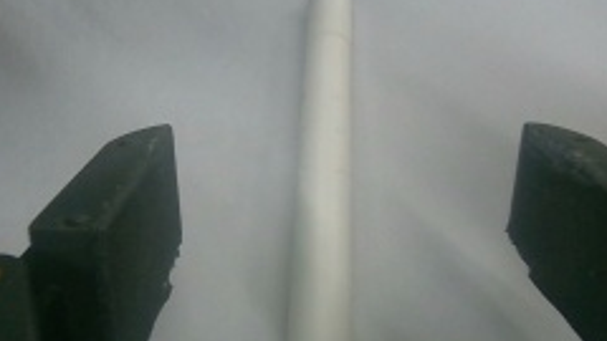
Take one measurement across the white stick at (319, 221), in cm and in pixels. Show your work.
True size ~ 1.2 cm
Opposite edges: (297, 221), (350, 221)
Size in the image = 350 - 297 = 53 px
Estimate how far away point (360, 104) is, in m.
0.147
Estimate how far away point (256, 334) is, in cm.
11.4
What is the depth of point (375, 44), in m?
0.159
